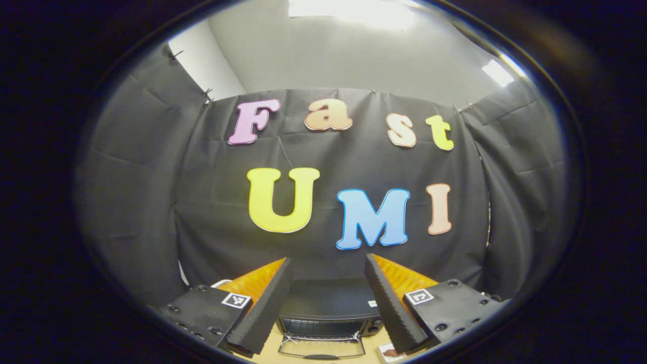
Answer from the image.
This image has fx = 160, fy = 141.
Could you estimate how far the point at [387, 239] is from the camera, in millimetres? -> approx. 678 millimetres
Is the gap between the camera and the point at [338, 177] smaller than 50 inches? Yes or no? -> yes
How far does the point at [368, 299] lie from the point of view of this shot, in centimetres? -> approx. 42.1 centimetres
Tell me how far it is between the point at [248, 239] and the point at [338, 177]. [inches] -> approx. 21.5 inches
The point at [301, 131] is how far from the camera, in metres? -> approx. 0.809 metres
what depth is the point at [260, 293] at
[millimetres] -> approx. 77 millimetres
